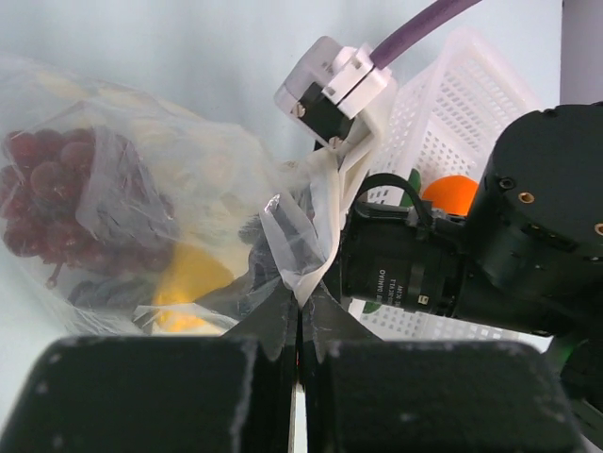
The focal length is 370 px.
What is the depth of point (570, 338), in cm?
16.4
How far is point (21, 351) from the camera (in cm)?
26.4
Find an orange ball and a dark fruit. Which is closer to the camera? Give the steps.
Orange ball: pixel (450, 193), depth: about 42.6 cm
Dark fruit: pixel (53, 183), depth: about 24.5 cm
Depths: 24.5 < 42.6
Answer: dark fruit
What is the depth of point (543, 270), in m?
0.14
